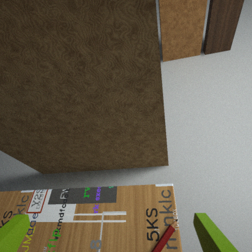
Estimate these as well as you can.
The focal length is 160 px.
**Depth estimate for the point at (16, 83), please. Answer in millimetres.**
533 mm

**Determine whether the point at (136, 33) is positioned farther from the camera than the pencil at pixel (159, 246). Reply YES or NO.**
YES

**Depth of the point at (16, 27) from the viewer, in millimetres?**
396 mm

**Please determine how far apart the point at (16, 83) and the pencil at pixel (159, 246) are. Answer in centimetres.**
59.0 cm

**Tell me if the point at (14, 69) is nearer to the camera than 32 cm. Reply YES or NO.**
NO

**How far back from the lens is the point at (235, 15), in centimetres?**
131.0 cm

